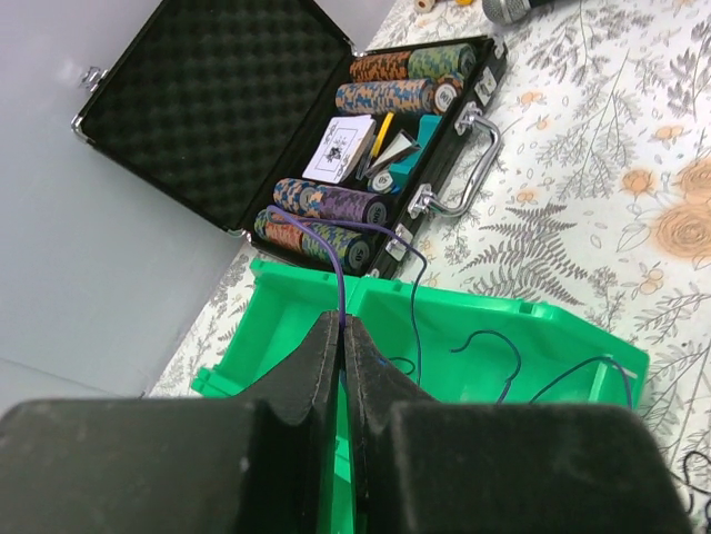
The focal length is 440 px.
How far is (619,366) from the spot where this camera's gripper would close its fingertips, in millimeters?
178

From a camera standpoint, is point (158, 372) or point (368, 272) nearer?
point (368, 272)

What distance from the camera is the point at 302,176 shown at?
1.740ft

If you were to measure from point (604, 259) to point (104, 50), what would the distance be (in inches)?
20.43

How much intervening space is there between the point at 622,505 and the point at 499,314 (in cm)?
23.6

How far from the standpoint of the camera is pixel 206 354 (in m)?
0.534

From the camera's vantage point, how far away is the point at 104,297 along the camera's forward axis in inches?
20.32

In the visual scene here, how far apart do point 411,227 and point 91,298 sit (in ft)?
1.247

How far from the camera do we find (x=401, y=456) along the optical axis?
3.3 centimetres

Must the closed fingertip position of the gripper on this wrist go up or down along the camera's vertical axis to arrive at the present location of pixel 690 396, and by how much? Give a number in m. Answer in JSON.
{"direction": "down", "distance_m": 0.054}

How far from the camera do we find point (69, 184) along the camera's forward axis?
0.466 meters

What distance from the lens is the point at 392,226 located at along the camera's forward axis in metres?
0.399

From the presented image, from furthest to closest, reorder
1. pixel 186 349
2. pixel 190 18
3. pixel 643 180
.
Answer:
1. pixel 186 349
2. pixel 190 18
3. pixel 643 180

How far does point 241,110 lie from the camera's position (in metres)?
0.523

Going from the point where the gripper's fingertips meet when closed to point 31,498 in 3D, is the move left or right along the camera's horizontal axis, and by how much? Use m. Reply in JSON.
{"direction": "left", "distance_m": 0.020}

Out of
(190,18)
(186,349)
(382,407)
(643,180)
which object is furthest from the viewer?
(186,349)

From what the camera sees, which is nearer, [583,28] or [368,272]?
[368,272]

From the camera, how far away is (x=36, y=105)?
0.432 metres

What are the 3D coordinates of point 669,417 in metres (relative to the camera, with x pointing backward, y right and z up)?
(-0.249, 0.187, -0.085)

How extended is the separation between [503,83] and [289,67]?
26.2 centimetres

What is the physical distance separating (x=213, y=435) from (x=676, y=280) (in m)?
0.332

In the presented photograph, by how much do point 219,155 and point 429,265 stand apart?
0.289 m

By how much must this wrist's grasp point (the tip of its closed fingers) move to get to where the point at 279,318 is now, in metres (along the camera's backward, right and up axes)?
(-0.325, -0.072, -0.034)

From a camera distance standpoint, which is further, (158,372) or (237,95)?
(158,372)

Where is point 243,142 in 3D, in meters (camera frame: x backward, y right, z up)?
(-0.530, -0.125, 0.156)

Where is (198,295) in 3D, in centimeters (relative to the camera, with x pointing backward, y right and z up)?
(-58.8, -20.0, -3.3)

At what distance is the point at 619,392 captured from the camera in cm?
23.6
